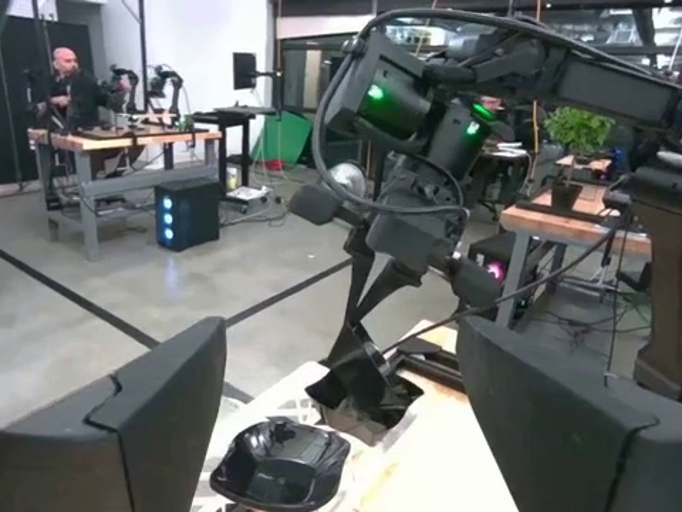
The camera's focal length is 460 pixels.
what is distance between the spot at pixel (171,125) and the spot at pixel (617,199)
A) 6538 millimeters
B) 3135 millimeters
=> B
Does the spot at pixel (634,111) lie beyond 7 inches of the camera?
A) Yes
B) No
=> A
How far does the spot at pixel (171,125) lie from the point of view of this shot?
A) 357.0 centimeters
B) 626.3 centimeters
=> A
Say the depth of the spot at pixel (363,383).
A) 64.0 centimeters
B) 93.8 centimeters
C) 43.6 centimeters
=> C
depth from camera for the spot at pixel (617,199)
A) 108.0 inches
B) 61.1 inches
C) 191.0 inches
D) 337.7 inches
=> B
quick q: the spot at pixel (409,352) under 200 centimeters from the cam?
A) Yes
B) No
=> A
